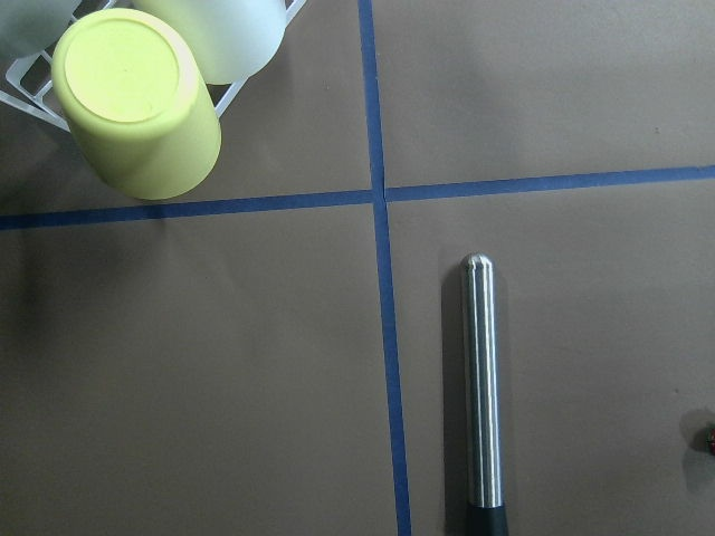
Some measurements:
is the spot at pixel (430,308) closer than 15 cm to the camera
Write 1 for yes and 0 for no.
0
Find the distance between the spot at pixel (19,237) and the spot at pixel (244,113). Give it in centimeters. Tell me briefly.
approx 17.9 cm
Under 20 cm from the camera, the spot at pixel (54,306)? Write 1 for yes and 0 for no.
0
Give me the range from the camera to the spot at pixel (372,444). Give it in centimeters. Tell me briefly.
It's 37.0 cm away.
